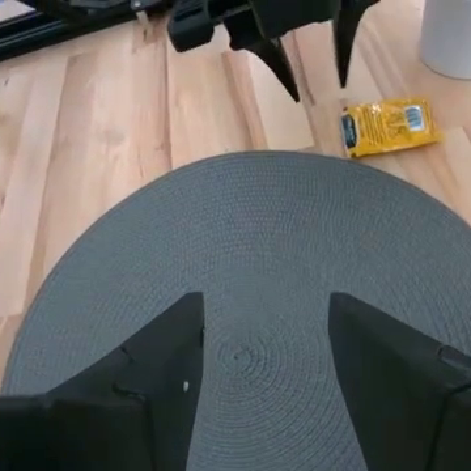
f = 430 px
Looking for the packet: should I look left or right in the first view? right
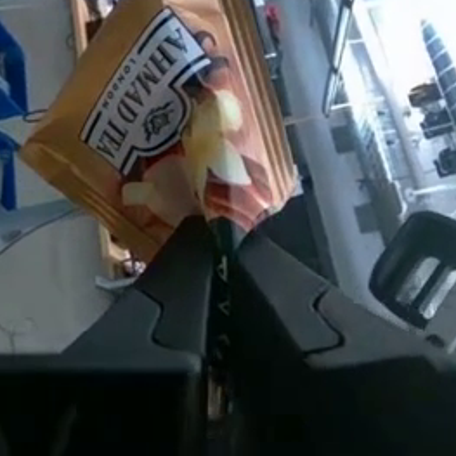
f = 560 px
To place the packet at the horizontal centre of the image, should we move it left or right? right
